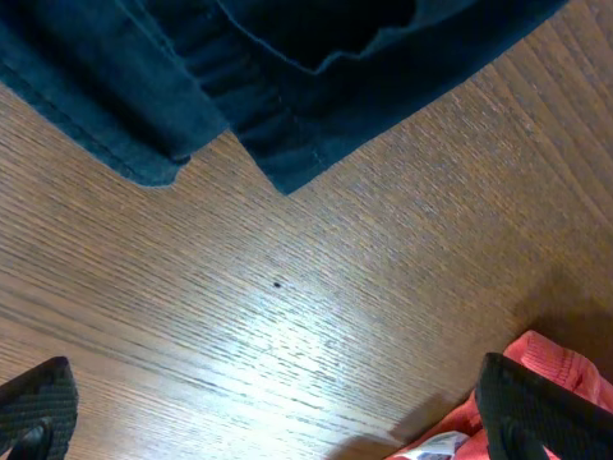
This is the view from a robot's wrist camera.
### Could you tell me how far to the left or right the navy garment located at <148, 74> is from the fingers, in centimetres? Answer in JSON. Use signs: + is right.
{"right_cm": -2.8}

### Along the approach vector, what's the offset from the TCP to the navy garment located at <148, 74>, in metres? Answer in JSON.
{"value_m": 0.025}

